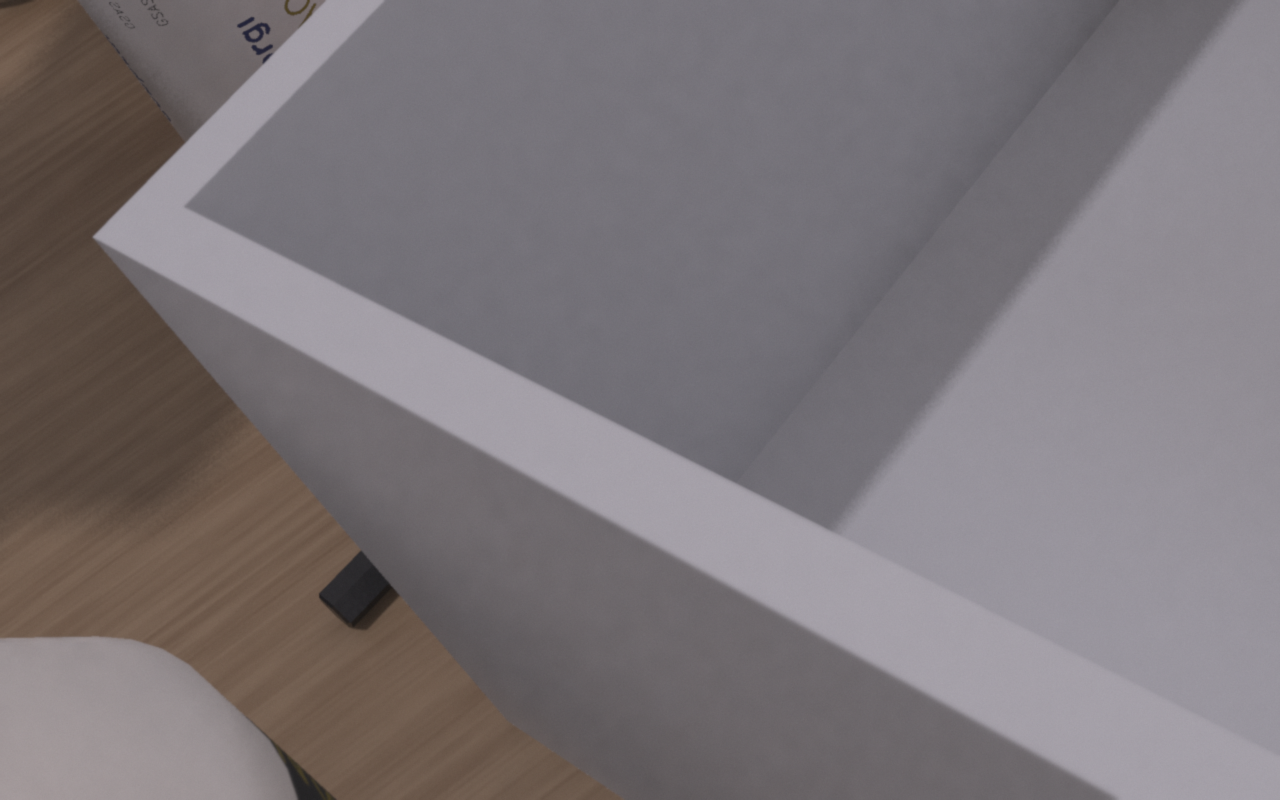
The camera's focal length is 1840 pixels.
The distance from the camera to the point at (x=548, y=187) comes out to 24.7 cm.
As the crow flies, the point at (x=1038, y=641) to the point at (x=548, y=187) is 12.6 cm.
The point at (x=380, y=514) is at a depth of 22.6 cm.
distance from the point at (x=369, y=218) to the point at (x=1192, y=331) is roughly 13.8 cm
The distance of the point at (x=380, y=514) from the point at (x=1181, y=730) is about 12.0 cm.
